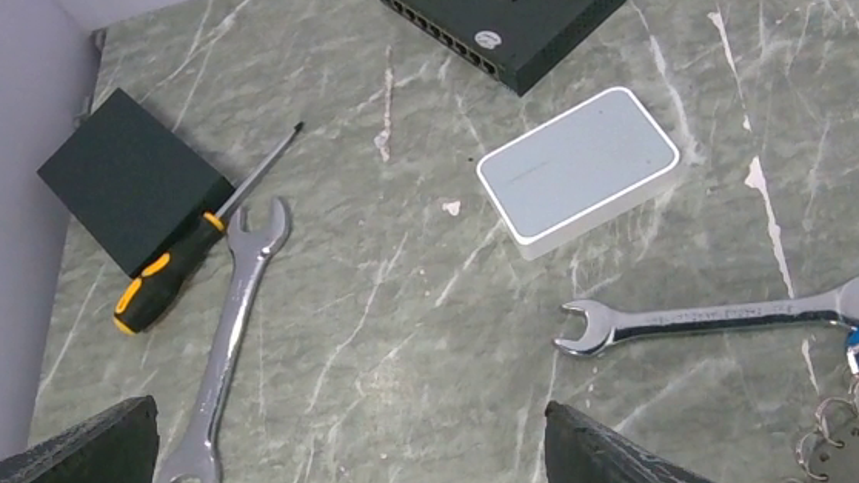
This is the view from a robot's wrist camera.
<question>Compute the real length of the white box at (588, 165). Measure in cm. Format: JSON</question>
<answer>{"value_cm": 10.4}</answer>
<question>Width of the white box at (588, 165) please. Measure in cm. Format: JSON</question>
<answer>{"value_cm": 7.4}</answer>
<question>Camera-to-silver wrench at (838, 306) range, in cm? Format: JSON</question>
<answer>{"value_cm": 33.8}</answer>
